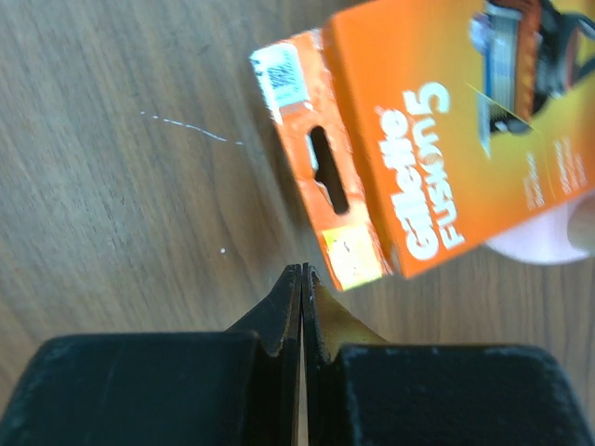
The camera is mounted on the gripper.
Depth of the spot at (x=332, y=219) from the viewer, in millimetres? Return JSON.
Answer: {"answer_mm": 143}
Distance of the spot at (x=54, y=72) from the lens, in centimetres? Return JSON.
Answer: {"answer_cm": 14.6}
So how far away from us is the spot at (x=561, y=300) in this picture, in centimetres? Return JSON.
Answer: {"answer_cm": 24.8}
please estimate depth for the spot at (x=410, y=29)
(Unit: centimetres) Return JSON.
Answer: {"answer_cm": 12.4}
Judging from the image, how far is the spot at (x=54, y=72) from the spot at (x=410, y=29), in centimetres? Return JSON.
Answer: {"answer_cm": 13.9}
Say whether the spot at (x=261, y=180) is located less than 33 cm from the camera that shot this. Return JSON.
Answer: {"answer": true}
